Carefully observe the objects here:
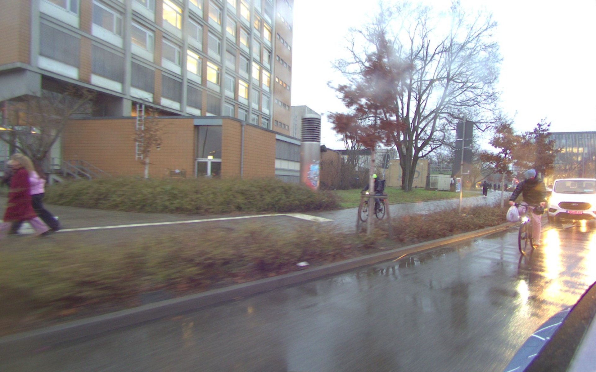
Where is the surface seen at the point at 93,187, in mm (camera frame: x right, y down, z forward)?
(-8239, 178, 12693)

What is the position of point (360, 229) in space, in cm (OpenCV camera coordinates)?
(171, 118, 795)

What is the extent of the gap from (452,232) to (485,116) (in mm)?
22764

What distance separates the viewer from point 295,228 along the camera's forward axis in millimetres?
6927

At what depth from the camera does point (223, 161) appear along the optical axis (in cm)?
1953

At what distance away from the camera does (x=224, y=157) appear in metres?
19.5

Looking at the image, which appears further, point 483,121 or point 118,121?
point 483,121

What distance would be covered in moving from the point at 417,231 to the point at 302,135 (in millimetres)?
7737

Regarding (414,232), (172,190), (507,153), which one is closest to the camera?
(414,232)

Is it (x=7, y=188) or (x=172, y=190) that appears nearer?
(x=7, y=188)

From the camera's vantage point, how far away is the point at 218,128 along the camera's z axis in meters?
21.7

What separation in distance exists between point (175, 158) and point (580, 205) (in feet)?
71.0

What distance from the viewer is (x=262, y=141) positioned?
23224 mm

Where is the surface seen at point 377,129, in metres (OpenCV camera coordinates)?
(2.05, -1.27, 7.60)

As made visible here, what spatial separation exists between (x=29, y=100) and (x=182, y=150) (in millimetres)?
9290

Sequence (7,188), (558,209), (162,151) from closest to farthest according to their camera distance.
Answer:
(7,188) → (558,209) → (162,151)

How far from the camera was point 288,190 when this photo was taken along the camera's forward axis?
43.9 ft

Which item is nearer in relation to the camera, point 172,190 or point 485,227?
point 485,227

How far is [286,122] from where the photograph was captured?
57.0m

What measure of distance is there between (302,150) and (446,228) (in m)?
7.35

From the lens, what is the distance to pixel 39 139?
18735mm

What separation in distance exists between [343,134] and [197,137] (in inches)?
580

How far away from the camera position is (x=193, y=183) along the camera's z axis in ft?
40.5
